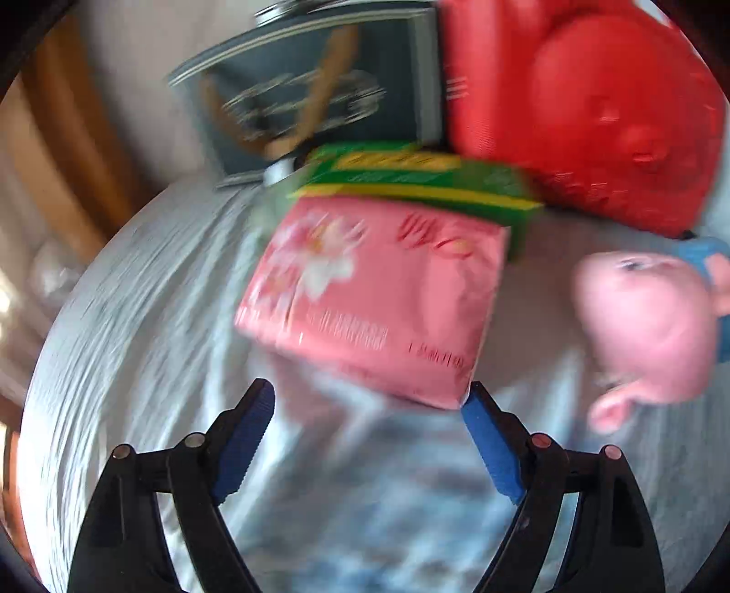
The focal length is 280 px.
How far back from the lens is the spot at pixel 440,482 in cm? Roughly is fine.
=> about 11 cm
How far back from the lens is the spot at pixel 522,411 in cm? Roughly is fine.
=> about 13 cm
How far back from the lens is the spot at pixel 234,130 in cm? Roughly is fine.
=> about 23 cm
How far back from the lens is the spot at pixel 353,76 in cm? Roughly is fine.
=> about 17 cm
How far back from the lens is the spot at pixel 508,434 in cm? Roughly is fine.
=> about 8 cm
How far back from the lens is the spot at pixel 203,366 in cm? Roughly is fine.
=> about 17 cm
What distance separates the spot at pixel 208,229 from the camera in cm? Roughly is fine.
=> about 26 cm
